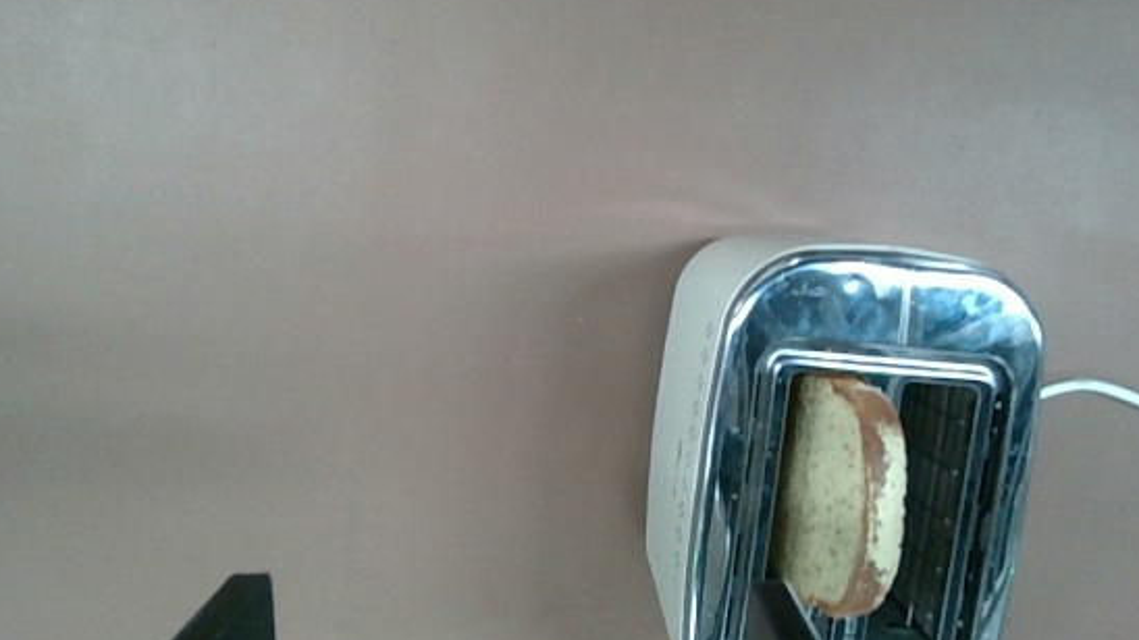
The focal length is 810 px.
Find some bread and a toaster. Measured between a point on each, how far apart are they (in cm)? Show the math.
Bread: at (836, 545), depth ≈ 34.3 cm
Toaster: at (932, 327), depth ≈ 35.9 cm
Gap in the image plane ≈ 10.5 cm
Depth gap = 35.9 - 34.3 = 1.6 cm
Straight-line distance = √(gap in the image plane² + depth gap²) = √(10.5² + 1.6²) = 10.6 cm
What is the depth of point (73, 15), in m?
0.51
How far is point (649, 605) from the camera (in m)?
0.56
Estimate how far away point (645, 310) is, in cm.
53.7
